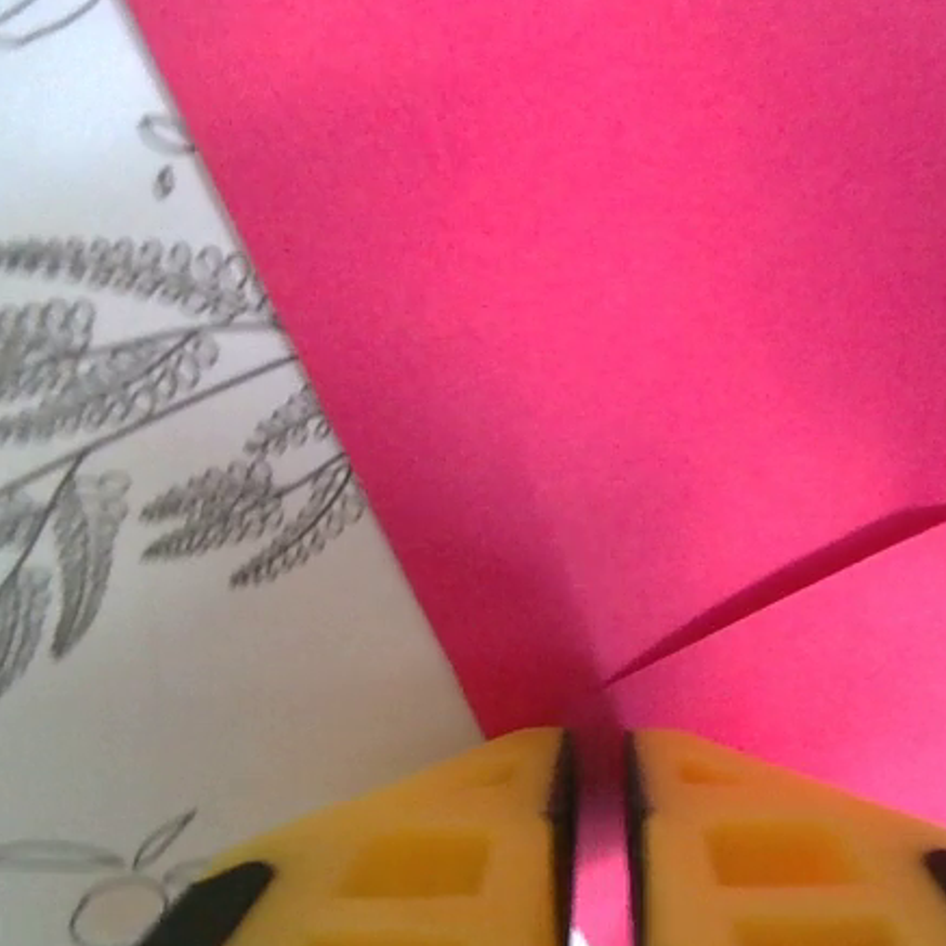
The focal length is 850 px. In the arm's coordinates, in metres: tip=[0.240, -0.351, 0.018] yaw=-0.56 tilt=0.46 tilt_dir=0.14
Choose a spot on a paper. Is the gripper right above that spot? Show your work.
Paper: at (689, 260)
Where the gripper would land: (598, 763)
Error right in the image: about 0.010 m
Error up in the image: about 0.054 m
Image right, in the arm's axes = (cos(yaw), sin(yaw)) = (cos(-0.56), sin(-0.56)) = (0.847, -0.531)
Image up, in the arm's axes = (-sin(yaw), cos(yaw)) = (0.531, 0.847)
Move = error right * image right + error up * image up = 0.010 * (0.847, -0.531) + 0.054 * (0.531, 0.847) = (0.037, 0.040) m
Target = tip + move = (0.240, -0.351) + (0.037, 0.040) = (0.277, -0.311) m
Distance to move = sqrt(0.037^2 + 0.040^2) = 0.054 m
Lined up (within 0.02 m)? 0.054 >= 0.02, so no
